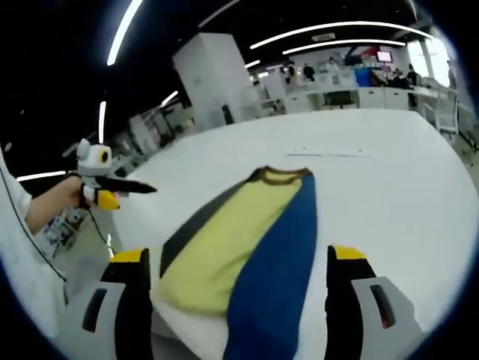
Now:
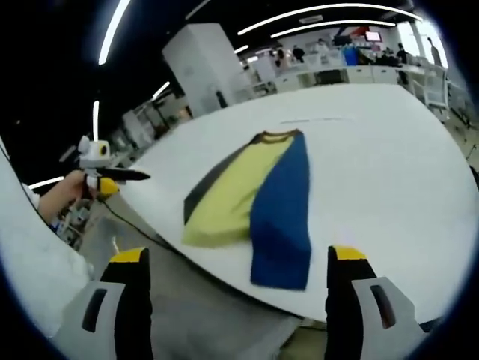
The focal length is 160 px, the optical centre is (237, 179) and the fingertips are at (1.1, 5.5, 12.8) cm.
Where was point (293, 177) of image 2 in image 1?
[295, 238]
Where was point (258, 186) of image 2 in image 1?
[249, 250]
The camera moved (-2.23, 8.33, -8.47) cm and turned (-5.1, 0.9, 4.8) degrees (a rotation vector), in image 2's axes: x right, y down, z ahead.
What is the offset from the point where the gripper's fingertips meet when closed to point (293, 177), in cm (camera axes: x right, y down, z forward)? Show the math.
Match in image 1: (295, 238)
Lens distortion: too large to triangulate
Depth by eye ≈ 32.0 cm
Right of the camera ≈ 11.7 cm
Down from the camera ≈ -0.5 cm
Offset = (right, down, depth) - fingertips = (11.7, -0.5, 32.0) - (1.1, 5.5, 12.8) = (10.6, -6.0, 19.2) cm
Between the fingers? no
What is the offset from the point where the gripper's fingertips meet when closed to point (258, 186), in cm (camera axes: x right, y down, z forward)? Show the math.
Match in image 1: (249, 250)
Lens distortion: too large to triangulate
Depth by eye ≈ 35.9 cm
Right of the camera ≈ 4.9 cm
Down from the camera ≈ 1.4 cm
Offset = (right, down, depth) - fingertips = (4.9, 1.4, 35.9) - (1.1, 5.5, 12.8) = (3.8, -4.1, 23.1) cm
Between the fingers? no
